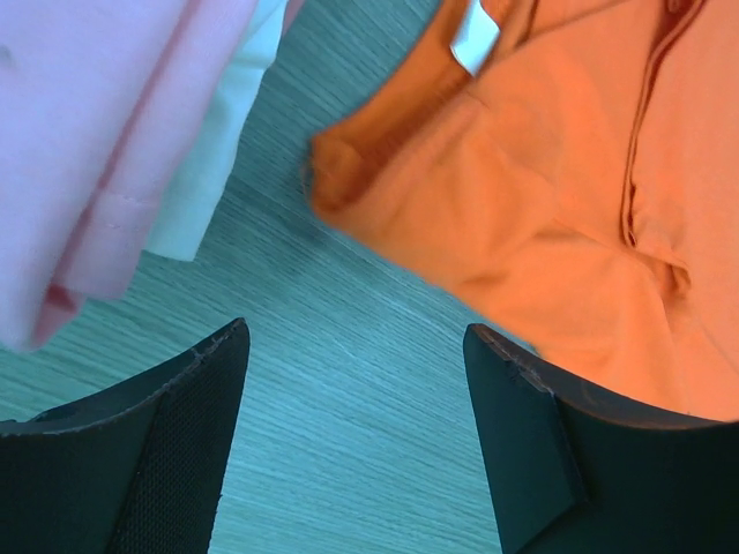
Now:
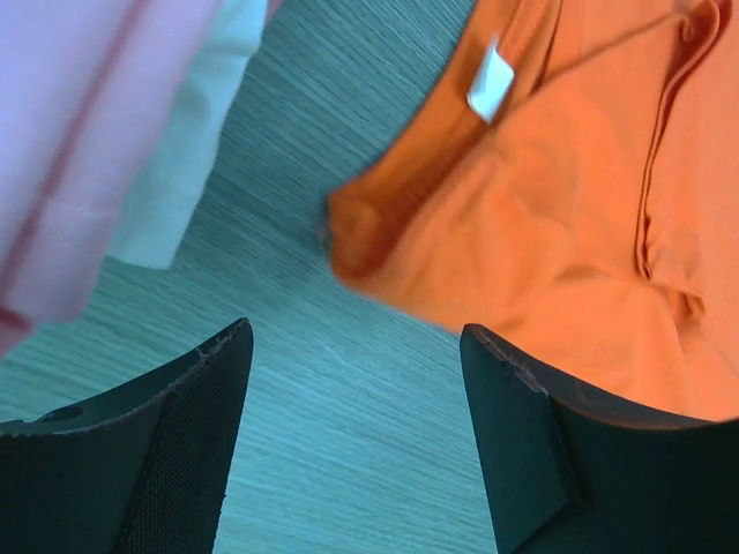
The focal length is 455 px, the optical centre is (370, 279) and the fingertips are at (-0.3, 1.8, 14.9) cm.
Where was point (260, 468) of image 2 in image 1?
[272, 456]
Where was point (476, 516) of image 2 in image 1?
[479, 508]
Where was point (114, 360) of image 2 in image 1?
[138, 351]
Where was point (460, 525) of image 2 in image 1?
[464, 517]
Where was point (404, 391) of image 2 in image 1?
[409, 384]
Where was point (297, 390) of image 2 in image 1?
[307, 382]
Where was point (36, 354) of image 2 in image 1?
[68, 345]
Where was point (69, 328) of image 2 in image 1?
[98, 320]
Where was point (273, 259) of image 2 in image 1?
[284, 256]
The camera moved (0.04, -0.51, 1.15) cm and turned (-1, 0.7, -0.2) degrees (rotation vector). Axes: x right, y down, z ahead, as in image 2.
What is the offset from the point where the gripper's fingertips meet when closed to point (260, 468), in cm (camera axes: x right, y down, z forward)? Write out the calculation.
Same point in image 1: (272, 456)
Lens distortion: small
With the camera's turn undone = (272, 456) rotated by (1, -0.7, 0.2) degrees = (266, 447)
Parallax in y = 447 − 468 = -21 px
Pixels from centre = 447 − 279 = 168 px
Depth = (focal length × move down − pixels from centre × move ahead) ÷ parallax = (455 × (-0.51) − 168 × 1.15) ÷ (-21) = (-232.05 − 193.2) ÷ (-21) = -425.25 ÷ (-21) = 20.2 cm
Right of the camera = (x − centre x) × depth ÷ focal length = (260 − 370) × 20.2 ÷ 455 = -4.9 cm
Down from the camera = (y − centre y) × depth ÷ focal length = (468 − 279) × 20.2 ÷ 455 = 8.4 cm
Offset = (right, down, depth) − fingertips = (-4.9, 8.4, 20.2) − (-0.3, 1.8, 14.9) = (-4.6, 6.6, 5.3) cm
Would the fingertips close on that exact spot? no
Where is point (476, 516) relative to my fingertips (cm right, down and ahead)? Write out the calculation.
Same point in image 1: (479, 508)
Lens distortion: small
With the camera's turn undone = (479, 508) rotated by (1, -0.7, 0.2) degrees = (471, 498)
Parallax in y = 498 − 516 = -18 px
Pixels from centre = 498 − 279 = 219 px
Depth = (focal length × move down − pixels from centre × move ahead) ÷ parallax = (455 × (-0.51) − 219 × 1.15) ÷ (-18) = (-232.05 − 251.85) ÷ (-18) = -483.9 ÷ (-18) = 26.9 cm
Right of the camera ≈ 6.3 cm
Down from the camera ≈ 14.2 cm
Offset = (right, down, depth) − fingertips = (6.3, 14.2, 26.9) − (-0.3, 1.8, 14.9) = (6.6, 12.4, 12.0) cm
Would the fingertips close on that exact spot? no
